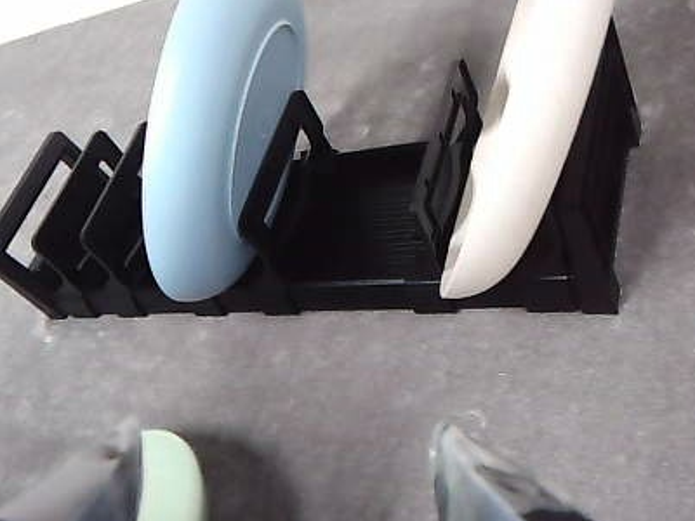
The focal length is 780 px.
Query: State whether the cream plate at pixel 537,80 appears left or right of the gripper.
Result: right
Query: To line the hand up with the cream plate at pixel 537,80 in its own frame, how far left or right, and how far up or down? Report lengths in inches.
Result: right: 3.2, up: 1.8
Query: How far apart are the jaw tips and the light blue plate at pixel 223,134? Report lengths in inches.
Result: 9.8
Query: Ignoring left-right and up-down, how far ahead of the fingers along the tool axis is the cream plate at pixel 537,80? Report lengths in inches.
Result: 5.8
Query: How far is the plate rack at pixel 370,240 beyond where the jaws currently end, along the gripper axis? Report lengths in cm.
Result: 32.6
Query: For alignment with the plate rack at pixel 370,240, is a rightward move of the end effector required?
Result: Yes
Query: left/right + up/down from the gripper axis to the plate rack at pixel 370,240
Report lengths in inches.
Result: right: 1.9, down: 2.5
